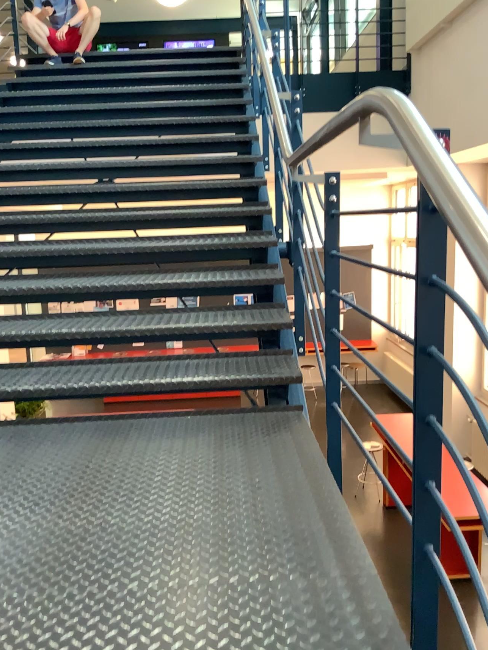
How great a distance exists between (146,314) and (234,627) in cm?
188

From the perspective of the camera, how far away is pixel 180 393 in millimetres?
2499

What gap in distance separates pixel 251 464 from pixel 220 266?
1.47 metres

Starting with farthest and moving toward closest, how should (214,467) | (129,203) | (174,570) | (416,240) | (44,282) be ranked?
(129,203) → (44,282) → (214,467) → (174,570) → (416,240)

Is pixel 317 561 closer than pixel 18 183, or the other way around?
pixel 317 561

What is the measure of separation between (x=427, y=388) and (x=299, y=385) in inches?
52.1

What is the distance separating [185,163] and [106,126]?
35.8 inches

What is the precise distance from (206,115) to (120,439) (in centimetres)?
310

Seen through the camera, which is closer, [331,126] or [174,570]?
[331,126]

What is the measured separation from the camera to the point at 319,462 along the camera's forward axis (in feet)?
6.84

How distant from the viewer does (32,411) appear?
2.46 metres

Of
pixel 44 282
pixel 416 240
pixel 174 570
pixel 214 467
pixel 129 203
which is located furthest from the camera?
pixel 129 203

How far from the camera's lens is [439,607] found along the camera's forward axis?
1.18 metres

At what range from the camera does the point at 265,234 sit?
3481 mm

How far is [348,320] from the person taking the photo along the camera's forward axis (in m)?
2.05

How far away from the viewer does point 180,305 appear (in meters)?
2.97

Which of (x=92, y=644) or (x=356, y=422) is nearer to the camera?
(x=92, y=644)

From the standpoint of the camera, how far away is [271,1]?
3397 millimetres

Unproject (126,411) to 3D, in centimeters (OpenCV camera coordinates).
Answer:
(-48, 35, 249)

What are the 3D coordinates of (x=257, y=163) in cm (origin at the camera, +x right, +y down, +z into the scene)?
(9, -105, 396)

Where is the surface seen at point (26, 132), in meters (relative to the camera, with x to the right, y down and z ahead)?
(-1.62, -1.44, 4.51)

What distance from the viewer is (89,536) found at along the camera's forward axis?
5.07ft

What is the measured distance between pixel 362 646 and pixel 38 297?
2.33 metres
